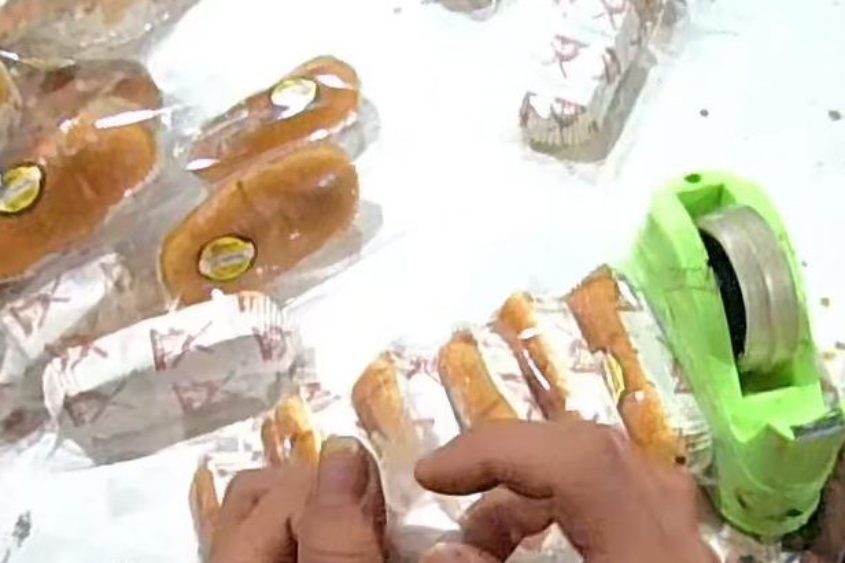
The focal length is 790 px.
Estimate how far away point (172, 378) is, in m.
0.469
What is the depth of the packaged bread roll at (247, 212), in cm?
54.6
